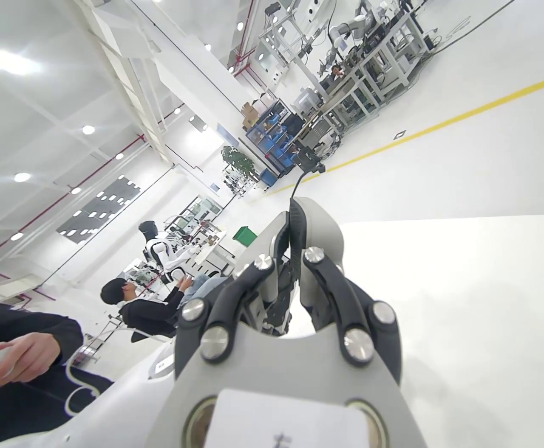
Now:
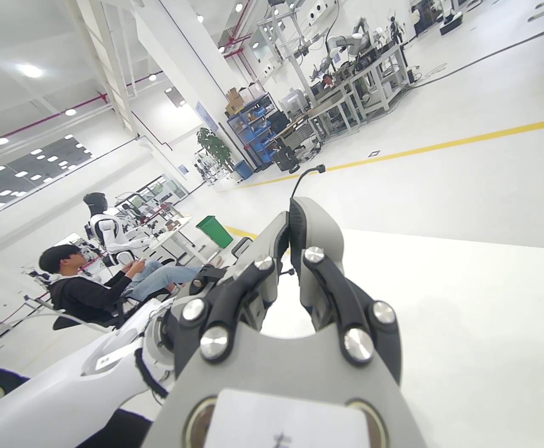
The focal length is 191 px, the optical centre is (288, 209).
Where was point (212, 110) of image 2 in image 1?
[231, 127]
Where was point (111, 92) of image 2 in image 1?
[147, 131]
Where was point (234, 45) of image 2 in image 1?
[241, 62]
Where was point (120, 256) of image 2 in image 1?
[173, 274]
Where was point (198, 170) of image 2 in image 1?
[228, 186]
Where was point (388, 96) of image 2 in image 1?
[405, 70]
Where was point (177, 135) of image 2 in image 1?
[205, 158]
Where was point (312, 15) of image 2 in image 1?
[310, 11]
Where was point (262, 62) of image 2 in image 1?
[270, 71]
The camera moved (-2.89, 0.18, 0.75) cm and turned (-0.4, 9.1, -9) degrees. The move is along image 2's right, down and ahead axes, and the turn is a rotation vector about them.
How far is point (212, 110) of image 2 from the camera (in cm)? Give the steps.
Match in image 1: (231, 127)
Lens distortion: small
Corrected for the turn = (231, 127) rotated by (0.4, -9.1, 9) degrees = (211, 110)
Shift in x = 211 - 212 = -1 px, too small to triangulate
Estimated depth ≈ 447.0 cm
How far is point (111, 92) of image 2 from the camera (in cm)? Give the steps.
Match in image 1: (147, 131)
Lens distortion: small
Corrected for the turn = (147, 131) rotated by (0.4, -9.1, 9) degrees = (110, 91)
Shift in x = 110 - 111 = -1 px, too small to triangulate
Estimated depth ≈ 531.7 cm
